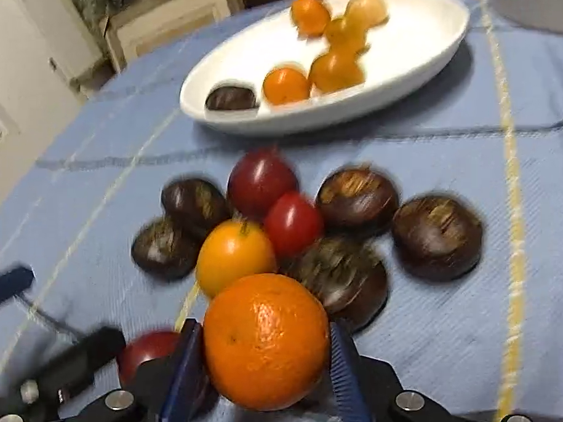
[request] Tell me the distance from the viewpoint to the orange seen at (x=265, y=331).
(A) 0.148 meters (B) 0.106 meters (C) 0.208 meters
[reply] (B) 0.106 meters
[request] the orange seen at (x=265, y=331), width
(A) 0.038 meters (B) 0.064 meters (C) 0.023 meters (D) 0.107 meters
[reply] (A) 0.038 meters
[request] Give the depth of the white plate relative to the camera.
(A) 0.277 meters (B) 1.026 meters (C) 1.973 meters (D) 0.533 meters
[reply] (A) 0.277 meters
